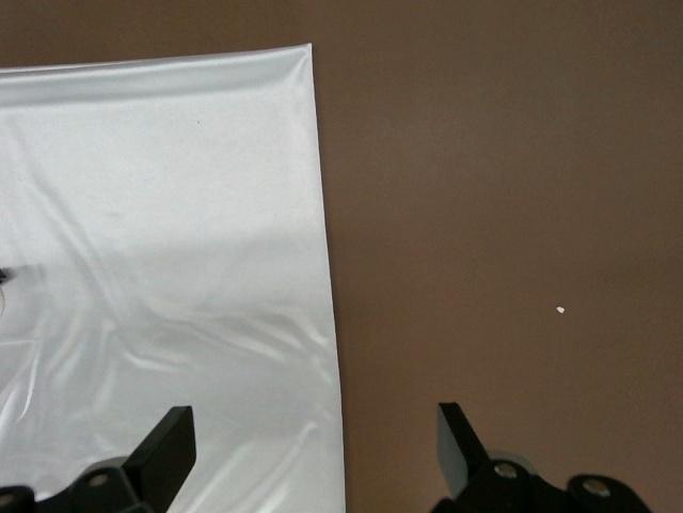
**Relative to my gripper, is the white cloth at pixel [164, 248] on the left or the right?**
Should be left.

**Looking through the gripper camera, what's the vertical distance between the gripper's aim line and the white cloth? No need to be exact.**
A correction of 3 cm up.

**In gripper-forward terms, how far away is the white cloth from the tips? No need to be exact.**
Roughly 39 cm.

